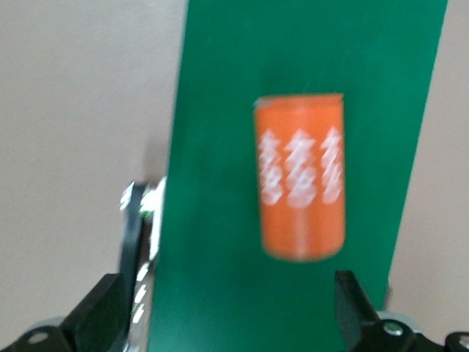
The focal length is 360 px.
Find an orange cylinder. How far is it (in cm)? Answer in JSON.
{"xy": [299, 128], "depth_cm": 16.7}
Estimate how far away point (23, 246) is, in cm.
26.7
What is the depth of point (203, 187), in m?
0.205
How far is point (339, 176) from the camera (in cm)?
18.1
